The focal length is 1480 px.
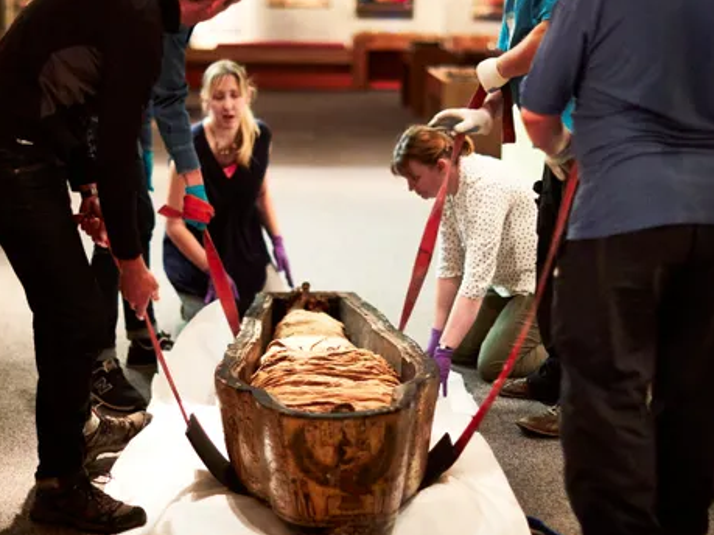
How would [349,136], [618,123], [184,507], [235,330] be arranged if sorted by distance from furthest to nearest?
[349,136], [235,330], [184,507], [618,123]

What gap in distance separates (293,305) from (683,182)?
1.82 meters

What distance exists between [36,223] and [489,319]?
226 centimetres

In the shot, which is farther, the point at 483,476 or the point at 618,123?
the point at 483,476

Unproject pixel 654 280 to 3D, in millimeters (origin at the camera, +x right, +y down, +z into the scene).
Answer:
(566, 25, 2836)

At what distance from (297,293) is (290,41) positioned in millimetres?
14685

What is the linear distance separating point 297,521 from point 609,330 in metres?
0.90

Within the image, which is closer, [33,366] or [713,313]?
[713,313]

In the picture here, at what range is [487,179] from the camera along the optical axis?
471 cm

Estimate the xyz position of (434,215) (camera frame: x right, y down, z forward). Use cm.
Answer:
(23, -15, 431)

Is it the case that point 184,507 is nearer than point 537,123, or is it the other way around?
point 537,123

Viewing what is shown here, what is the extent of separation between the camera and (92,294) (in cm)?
344

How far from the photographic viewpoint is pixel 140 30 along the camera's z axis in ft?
10.4

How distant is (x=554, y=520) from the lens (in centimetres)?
373

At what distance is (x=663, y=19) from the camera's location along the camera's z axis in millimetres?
2785

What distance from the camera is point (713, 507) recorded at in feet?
12.6

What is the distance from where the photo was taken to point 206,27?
16.4 metres

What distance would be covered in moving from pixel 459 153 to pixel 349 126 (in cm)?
905

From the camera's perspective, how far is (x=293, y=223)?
26.8 feet

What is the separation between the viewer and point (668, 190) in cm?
280

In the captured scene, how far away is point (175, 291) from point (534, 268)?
1.82 meters

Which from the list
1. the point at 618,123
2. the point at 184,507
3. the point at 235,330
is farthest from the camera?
the point at 235,330

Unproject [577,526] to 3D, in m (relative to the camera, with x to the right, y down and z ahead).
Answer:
(0.55, 0.64, 3.71)
